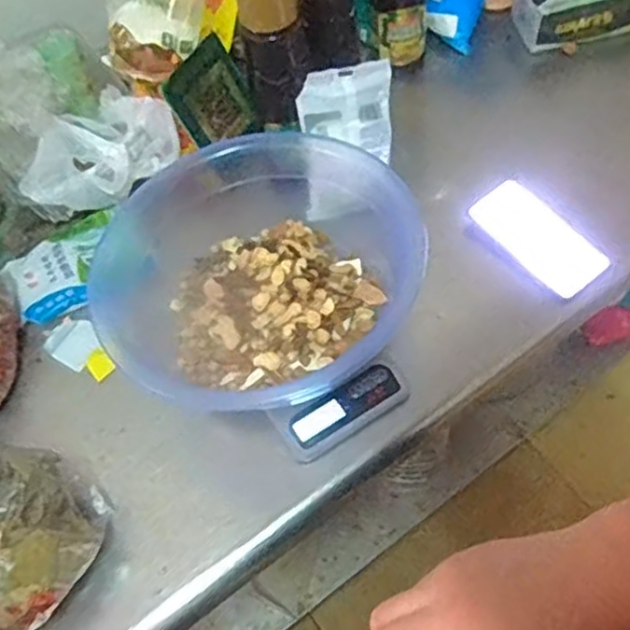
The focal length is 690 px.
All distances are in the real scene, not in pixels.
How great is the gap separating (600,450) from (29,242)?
1091 mm

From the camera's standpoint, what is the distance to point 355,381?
2.238ft

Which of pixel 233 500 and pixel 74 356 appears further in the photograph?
pixel 74 356

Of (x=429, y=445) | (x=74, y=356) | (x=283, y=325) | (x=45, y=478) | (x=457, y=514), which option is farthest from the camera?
(x=457, y=514)

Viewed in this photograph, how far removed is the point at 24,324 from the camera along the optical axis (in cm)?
75.4

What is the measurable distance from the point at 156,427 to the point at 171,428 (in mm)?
16

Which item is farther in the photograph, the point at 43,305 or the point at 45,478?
the point at 43,305

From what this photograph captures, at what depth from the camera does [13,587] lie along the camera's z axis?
1.813 feet

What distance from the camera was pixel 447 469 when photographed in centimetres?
117.5

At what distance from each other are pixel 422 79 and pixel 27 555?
29.70 inches

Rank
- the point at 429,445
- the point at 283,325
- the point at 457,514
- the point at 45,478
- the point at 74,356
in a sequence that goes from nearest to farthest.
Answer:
the point at 45,478, the point at 283,325, the point at 74,356, the point at 429,445, the point at 457,514

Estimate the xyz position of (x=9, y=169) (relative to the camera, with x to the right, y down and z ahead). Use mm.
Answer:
(-340, -161, 805)

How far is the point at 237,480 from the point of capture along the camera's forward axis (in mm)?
688

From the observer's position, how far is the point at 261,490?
2.248 feet

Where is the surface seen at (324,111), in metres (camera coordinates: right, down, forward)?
(0.012, -0.217, 0.756)

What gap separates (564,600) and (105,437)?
517 mm

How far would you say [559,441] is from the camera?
1349 mm

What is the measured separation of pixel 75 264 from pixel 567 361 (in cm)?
87.5

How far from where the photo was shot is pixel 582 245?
28.80 inches

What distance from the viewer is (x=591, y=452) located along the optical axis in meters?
1.34

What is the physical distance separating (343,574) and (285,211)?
620 millimetres

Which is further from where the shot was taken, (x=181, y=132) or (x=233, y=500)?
(x=181, y=132)

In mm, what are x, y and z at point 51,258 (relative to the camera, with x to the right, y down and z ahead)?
(-290, -62, 791)
